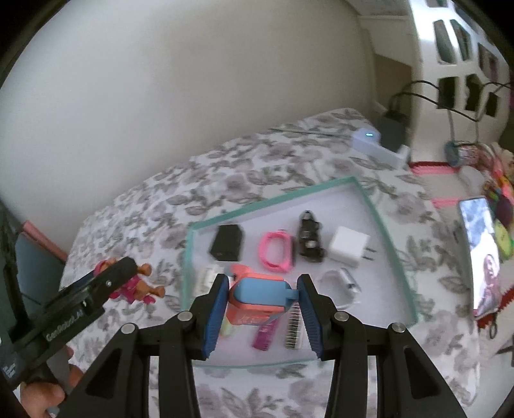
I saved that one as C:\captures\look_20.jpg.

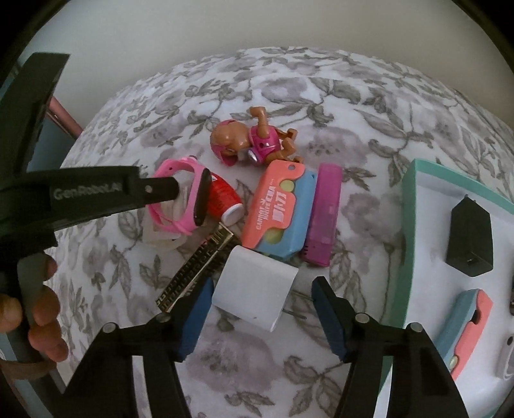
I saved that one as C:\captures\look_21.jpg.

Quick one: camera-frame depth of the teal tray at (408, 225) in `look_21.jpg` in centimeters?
10.9

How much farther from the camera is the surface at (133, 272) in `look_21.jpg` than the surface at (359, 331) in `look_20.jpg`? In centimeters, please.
9.9

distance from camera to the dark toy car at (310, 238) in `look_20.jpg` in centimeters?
24.3

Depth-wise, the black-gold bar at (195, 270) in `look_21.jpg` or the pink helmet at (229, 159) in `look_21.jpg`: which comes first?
black-gold bar

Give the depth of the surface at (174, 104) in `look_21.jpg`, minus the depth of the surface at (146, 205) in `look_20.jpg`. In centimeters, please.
-23.9

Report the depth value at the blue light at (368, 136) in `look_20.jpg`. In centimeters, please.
31.4

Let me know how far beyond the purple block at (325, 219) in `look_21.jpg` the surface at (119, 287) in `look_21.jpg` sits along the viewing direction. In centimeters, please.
2.8

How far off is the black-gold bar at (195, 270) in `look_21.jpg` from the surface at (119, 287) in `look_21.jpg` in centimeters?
11.1

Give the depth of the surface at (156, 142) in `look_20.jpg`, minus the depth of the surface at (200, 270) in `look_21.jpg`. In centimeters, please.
39.9

